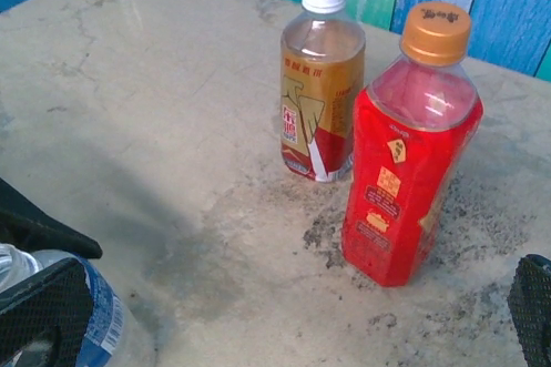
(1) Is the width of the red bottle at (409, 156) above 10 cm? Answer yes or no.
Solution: no
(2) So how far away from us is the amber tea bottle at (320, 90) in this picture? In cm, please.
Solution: approximately 32.8 cm
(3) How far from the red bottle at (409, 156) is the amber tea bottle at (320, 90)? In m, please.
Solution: approximately 0.112 m
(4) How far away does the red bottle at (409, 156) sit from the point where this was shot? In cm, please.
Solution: approximately 23.4 cm
